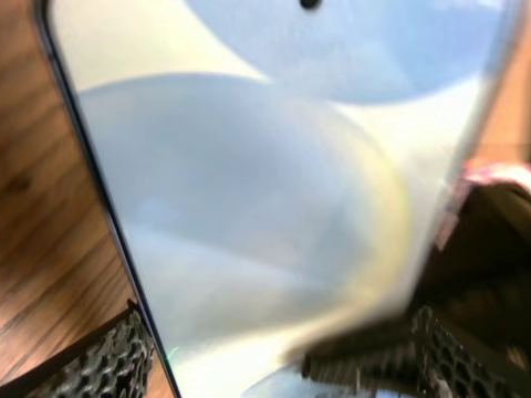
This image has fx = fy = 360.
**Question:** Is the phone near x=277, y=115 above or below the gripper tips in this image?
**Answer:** In the image, the phone near x=277, y=115 is above the gripper tips.

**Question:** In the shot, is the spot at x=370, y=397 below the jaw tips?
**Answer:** Yes.

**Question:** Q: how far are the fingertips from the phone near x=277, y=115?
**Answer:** That's about 61 mm.

